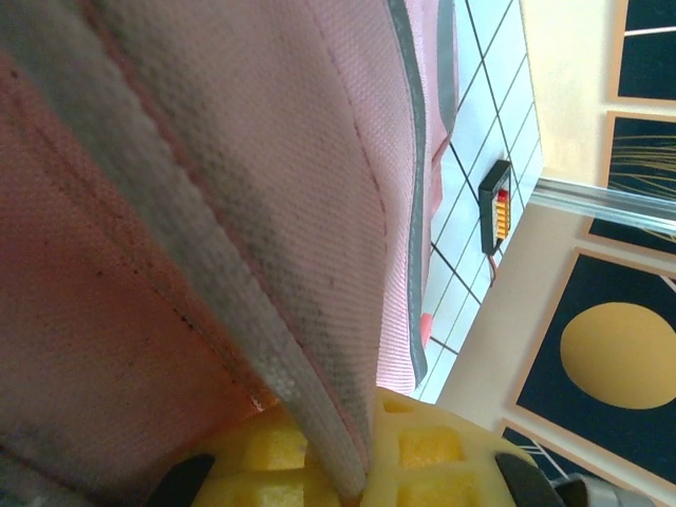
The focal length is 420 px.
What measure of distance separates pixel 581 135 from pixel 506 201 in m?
0.19

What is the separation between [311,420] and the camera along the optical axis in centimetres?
6.2

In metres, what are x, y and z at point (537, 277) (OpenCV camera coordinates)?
(0.389, 0.041, 0.805)

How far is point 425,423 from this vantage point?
7.3cm

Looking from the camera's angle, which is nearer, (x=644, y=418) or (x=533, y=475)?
(x=533, y=475)

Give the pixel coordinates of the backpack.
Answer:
(211,158)

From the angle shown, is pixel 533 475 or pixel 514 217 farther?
pixel 514 217

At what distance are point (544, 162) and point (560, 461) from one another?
1.729 ft

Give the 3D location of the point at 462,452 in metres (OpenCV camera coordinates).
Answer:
(0.019, 0.030, 0.064)

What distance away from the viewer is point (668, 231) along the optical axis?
2.397 feet

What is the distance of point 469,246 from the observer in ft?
2.06

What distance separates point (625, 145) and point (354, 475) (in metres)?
0.76

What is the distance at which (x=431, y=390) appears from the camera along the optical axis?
705 millimetres

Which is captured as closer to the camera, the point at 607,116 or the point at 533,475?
the point at 533,475

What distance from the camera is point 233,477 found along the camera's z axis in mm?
58

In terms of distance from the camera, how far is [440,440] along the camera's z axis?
0.07 m

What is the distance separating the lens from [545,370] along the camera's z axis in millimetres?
742

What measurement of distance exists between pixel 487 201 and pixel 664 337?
0.41 m
